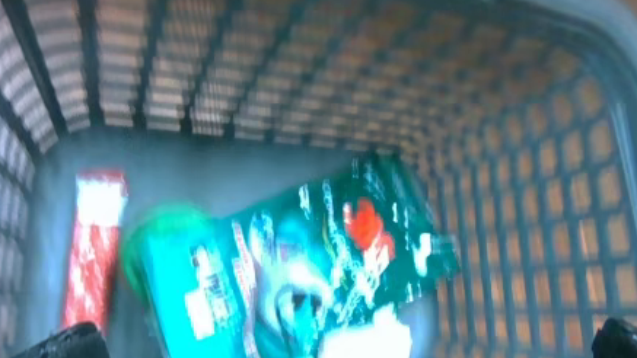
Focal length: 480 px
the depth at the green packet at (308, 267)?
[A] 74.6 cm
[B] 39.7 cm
[B]
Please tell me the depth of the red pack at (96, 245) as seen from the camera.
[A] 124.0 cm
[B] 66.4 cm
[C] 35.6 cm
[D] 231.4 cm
[C]
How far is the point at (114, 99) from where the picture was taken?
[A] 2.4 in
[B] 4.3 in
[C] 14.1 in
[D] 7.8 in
[C]
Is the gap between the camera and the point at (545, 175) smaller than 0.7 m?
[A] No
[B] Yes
[B]
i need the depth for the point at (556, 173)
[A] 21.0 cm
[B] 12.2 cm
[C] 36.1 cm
[C]
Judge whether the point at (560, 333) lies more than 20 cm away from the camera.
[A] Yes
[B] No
[A]
